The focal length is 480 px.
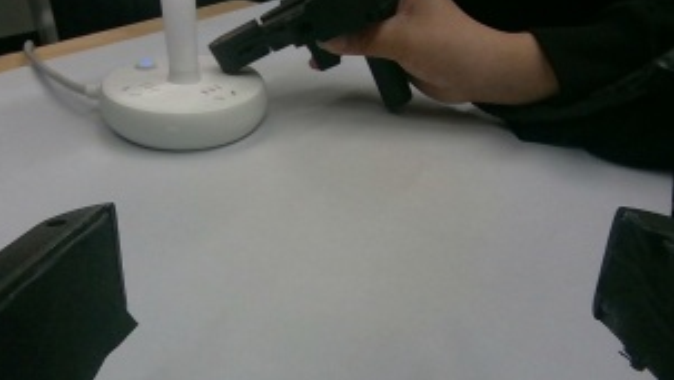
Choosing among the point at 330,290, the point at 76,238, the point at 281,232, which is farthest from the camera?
the point at 281,232

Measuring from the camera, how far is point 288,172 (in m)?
0.31

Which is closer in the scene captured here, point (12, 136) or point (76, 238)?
point (76, 238)

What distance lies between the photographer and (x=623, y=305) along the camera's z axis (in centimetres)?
8.6

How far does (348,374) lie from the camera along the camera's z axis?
18.9 centimetres

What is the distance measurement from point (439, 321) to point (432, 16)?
21.3cm

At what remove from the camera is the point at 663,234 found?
0.08 metres

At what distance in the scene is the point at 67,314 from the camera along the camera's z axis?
0.07m

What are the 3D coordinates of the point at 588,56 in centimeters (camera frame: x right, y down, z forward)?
(16.8, -9.0, 33.4)

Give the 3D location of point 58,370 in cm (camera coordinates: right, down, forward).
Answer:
(-4.3, 2.8, 7.1)

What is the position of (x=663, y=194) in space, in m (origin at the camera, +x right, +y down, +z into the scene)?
(0.217, 0.003, 0.329)

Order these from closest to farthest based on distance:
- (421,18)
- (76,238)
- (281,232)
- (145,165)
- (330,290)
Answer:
(76,238)
(330,290)
(281,232)
(145,165)
(421,18)

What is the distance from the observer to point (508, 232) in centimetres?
27.7

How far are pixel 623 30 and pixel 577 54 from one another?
32 mm

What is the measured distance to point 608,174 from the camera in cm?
34.5

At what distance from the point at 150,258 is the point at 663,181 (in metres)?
0.34

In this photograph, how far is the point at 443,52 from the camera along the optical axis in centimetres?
33.6

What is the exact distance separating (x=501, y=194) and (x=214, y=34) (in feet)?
1.23

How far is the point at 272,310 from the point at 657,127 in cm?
29.1

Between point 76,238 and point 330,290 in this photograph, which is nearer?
point 76,238

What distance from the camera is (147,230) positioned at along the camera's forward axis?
0.826 ft

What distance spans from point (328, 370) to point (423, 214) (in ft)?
0.40

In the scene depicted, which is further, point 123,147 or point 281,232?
point 123,147
